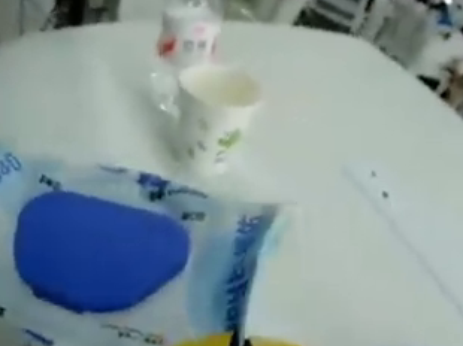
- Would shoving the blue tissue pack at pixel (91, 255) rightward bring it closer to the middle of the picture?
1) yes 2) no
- 1
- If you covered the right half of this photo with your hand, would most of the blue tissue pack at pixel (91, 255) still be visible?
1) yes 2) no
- 1
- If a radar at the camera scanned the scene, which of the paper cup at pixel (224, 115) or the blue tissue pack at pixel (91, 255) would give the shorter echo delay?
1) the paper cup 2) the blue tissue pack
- 2
